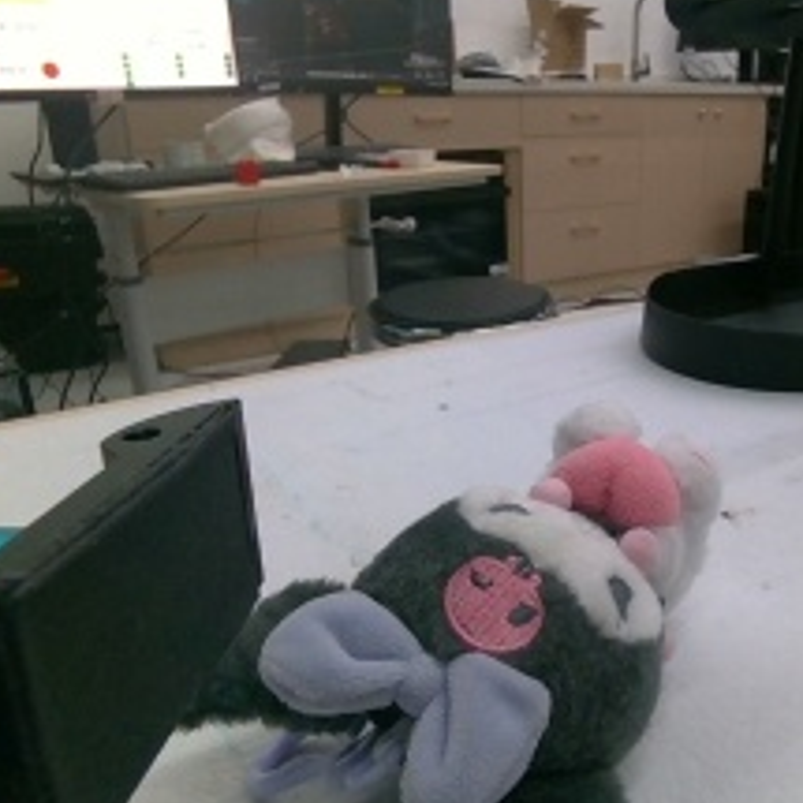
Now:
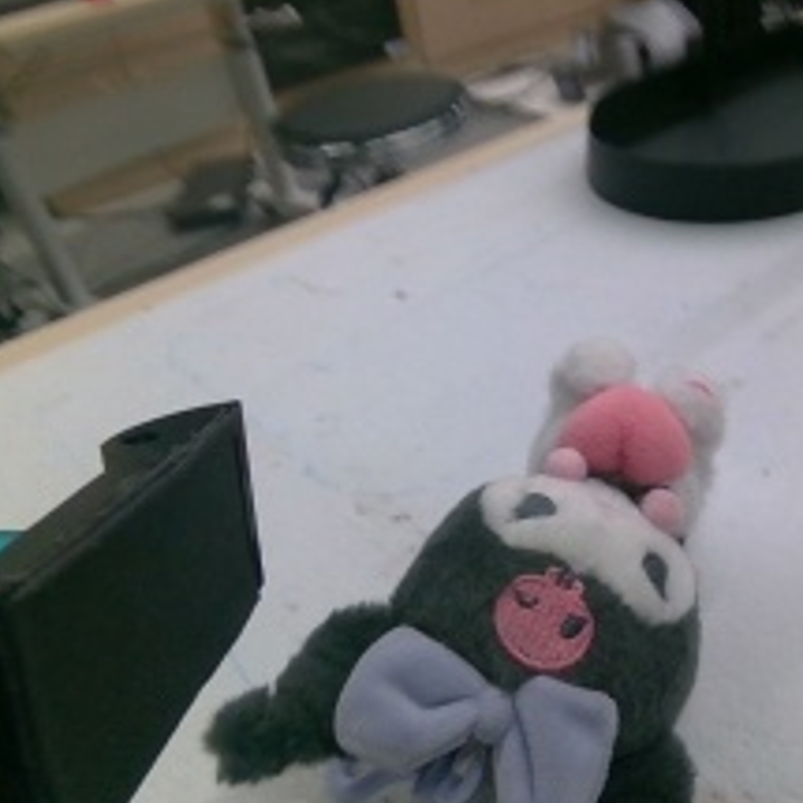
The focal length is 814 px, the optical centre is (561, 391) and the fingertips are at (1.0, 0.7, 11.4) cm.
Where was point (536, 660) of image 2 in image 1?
[477, 640]
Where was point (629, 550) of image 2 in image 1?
[595, 563]
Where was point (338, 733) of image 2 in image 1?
[261, 663]
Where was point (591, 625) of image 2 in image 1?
[541, 617]
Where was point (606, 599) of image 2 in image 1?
[561, 595]
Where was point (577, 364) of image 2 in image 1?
[581, 417]
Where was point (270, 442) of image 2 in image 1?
[286, 500]
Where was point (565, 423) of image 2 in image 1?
[560, 462]
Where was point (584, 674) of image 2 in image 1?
[524, 659]
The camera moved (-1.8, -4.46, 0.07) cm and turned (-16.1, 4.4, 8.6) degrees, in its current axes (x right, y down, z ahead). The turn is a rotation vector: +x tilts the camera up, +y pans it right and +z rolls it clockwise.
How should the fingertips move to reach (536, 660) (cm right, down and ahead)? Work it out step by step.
Same point in image 1: (477, 640)
Lens distortion: small
Without the rotation = (477, 640) rotated by (16.1, -4.4, -8.6) degrees = (439, 420)
Disparity in y = 420 - 660 = -240 px
Pixels from centre = 420 - 391 = 29 px
Depth = (focal length × move down - pixels from centre × move ahead) / disparity = (814 × (-4.46) - 29 × 0.07) / (-240) = (-3630.44 - 2.03) / (-240) = -3632.47 / (-240) = 15.1 cm
Right of the camera = (x - centre x) × depth / focal length = (536 - 561) × 15.1 / 814 = -0.5 cm
Down from the camera = (y - centre y) × depth / focal length = (660 - 391) × 15.1 / 814 = 5.0 cm
Offset = (right, down, depth) - fingertips = (-0.5, 5.0, 15.1) - (1.0, 0.7, 11.4) = (-1.5, 4.3, 3.7) cm
Between the fingers? no
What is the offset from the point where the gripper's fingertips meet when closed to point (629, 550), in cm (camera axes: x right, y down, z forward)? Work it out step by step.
Same point in image 1: (595, 563)
Lens distortion: small
Without the rotation = (595, 563) rotated by (16.1, -4.4, -8.6) degrees = (540, 330)
Disparity in y = 330 - 550 = -220 px
Pixels from centre = 330 - 391 = -61 px
Depth = (focal length × move down - pixels from centre × move ahead) / disparity = (814 × (-4.46) - (-61) × 0.07) / (-220) = (-3630.44 - (-4.27)) / (-220) = -3626.17 / (-220) = 16.5 cm
Right of the camera = (x - centre x) × depth / focal length = (629 - 561) × 16.5 / 814 = 1.4 cm
Down from the camera = (y - centre y) × depth / focal length = (550 - 391) × 16.5 / 814 = 3.2 cm
Offset = (right, down, depth) - fingertips = (1.4, 3.2, 16.5) - (1.0, 0.7, 11.4) = (0.4, 2.5, 5.1) cm
Between the fingers? no
